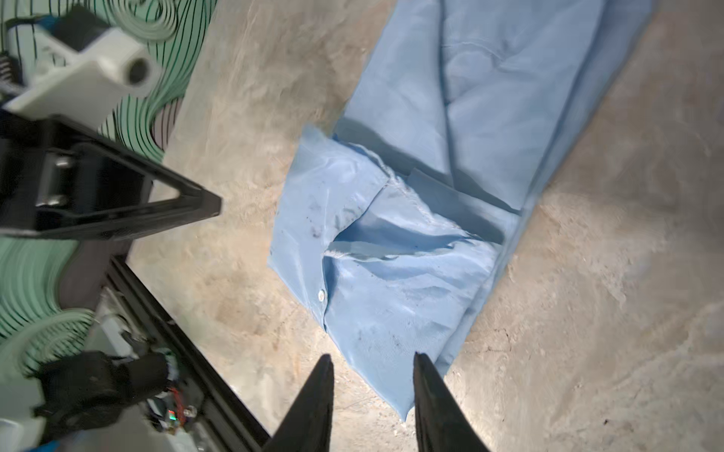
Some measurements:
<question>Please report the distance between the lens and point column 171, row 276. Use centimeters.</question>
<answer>about 47.0 centimeters</answer>
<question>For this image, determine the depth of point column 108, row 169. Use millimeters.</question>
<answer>about 160 millimeters</answer>
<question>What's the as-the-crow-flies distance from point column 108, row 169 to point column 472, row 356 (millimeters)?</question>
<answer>about 319 millimeters</answer>
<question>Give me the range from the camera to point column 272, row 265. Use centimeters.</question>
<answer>about 34.0 centimeters</answer>
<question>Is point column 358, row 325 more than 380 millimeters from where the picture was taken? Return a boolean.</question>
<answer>false</answer>
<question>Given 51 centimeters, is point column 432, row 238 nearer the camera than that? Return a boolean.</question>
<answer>true</answer>
